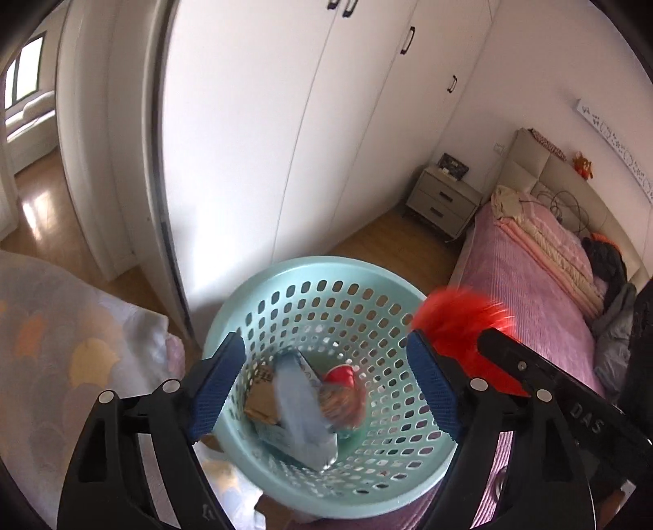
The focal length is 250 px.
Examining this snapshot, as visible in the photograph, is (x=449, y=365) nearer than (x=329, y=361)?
Yes

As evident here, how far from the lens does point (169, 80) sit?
0.666 feet

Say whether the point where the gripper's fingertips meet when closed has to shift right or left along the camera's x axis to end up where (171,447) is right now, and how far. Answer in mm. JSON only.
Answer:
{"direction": "left", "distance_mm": 39}

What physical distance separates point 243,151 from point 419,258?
4.578 feet

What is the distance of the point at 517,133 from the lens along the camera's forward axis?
4.072ft

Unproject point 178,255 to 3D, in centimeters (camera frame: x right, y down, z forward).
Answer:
(-29.2, -2.8, 43.7)

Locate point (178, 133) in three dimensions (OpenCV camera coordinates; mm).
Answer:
(-212, -196, 277)

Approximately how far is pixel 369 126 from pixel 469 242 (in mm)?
1061

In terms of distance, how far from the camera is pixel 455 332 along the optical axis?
14.8 centimetres

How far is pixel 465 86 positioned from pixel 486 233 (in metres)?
1.314

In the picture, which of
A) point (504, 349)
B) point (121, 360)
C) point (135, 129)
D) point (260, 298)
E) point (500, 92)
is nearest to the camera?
point (504, 349)

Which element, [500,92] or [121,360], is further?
[500,92]

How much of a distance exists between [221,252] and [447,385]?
1.911ft

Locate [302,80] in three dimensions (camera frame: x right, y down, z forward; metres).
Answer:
(-0.048, -0.389, 0.405)

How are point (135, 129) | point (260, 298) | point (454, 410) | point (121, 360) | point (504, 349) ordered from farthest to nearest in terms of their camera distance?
point (135, 129), point (260, 298), point (121, 360), point (504, 349), point (454, 410)

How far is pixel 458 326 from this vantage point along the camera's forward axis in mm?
148

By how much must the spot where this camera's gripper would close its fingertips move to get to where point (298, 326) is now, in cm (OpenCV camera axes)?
(-3.3, 3.5, 17.1)

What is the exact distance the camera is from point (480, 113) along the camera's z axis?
1.404 metres

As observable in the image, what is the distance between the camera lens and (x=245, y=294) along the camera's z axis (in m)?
0.216

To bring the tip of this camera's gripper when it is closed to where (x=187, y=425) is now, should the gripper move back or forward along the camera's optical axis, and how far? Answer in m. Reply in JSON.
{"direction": "back", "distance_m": 0.076}

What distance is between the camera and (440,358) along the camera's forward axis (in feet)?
0.274

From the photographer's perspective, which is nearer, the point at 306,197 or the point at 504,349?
the point at 504,349

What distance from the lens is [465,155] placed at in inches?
66.14

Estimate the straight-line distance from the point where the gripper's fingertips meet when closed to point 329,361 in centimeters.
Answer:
25.1

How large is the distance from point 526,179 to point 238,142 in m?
1.847

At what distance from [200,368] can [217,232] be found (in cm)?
48.7

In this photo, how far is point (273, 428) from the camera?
0.783ft
